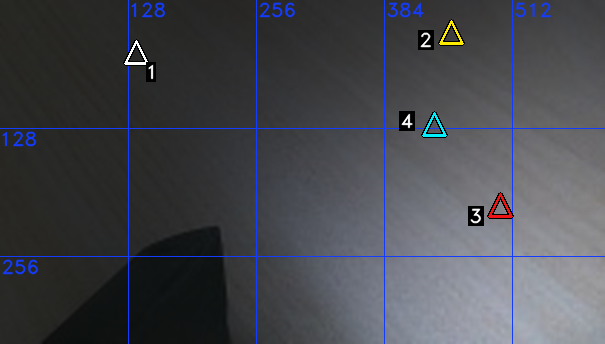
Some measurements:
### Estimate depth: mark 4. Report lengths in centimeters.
12.6

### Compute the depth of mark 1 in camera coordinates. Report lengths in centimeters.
14.8

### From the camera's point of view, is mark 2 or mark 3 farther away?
mark 2

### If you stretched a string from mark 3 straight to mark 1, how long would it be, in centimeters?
8.7

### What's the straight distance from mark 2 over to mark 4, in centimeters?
2.6

